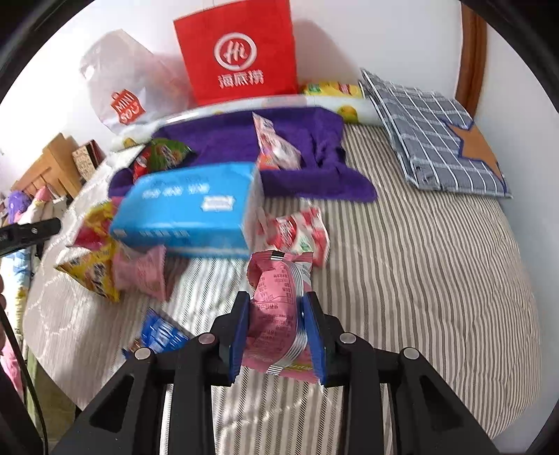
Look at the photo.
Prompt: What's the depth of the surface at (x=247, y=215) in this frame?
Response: The estimated depth of the surface at (x=247, y=215) from the camera is 17.5 centimetres.

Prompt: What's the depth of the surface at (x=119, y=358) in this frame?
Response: The estimated depth of the surface at (x=119, y=358) from the camera is 15.2 centimetres.

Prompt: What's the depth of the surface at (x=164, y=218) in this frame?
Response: The estimated depth of the surface at (x=164, y=218) from the camera is 17.1 centimetres.

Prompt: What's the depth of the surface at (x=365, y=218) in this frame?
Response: The estimated depth of the surface at (x=365, y=218) from the camera is 22.5 centimetres.

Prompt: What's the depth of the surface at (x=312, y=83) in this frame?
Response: The estimated depth of the surface at (x=312, y=83) from the camera is 38.7 centimetres.

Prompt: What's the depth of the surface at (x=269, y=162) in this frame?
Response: The estimated depth of the surface at (x=269, y=162) from the camera is 26.6 centimetres.

